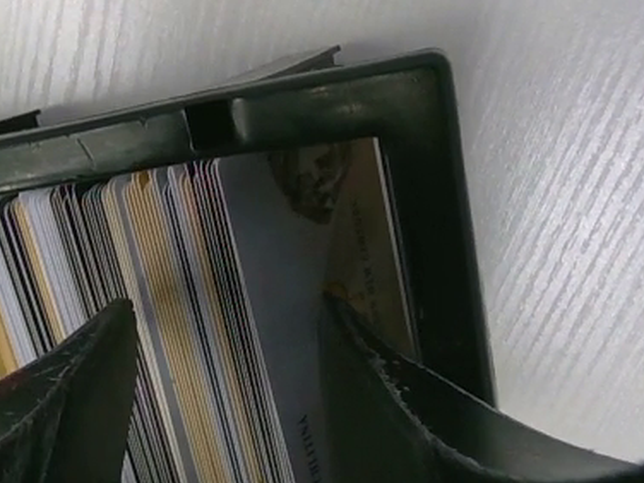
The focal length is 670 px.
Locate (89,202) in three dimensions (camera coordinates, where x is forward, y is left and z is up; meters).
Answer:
(0.136, 0.049, 0.008)

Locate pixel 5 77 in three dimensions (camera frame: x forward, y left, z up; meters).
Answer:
(0.189, 0.094, 0.049)

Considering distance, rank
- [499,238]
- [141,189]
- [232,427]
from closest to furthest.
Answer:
1. [141,189]
2. [232,427]
3. [499,238]

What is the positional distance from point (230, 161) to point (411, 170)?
0.108ft

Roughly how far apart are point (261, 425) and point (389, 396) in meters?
0.06

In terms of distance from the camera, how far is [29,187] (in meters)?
0.13

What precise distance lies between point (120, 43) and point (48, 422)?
0.13 m

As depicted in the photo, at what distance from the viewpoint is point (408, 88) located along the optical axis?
113mm

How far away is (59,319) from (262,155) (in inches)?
2.73

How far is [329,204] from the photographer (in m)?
0.14

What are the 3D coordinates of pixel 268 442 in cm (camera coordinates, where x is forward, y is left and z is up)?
(14.9, 1.2, -4.4)

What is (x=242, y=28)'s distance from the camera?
17.0cm

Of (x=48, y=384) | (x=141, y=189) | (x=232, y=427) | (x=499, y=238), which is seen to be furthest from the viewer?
(x=499, y=238)

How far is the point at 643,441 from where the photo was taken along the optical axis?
0.614ft

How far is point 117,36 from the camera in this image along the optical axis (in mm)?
178

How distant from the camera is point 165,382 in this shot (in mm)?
152

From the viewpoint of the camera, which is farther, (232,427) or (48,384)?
(232,427)

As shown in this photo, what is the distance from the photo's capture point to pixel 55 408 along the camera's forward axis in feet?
0.27

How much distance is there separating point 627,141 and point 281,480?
11.1 centimetres

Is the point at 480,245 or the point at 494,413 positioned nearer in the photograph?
the point at 494,413

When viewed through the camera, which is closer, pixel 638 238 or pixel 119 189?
pixel 119 189

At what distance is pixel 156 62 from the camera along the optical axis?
0.584 feet

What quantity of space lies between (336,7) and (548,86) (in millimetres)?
53
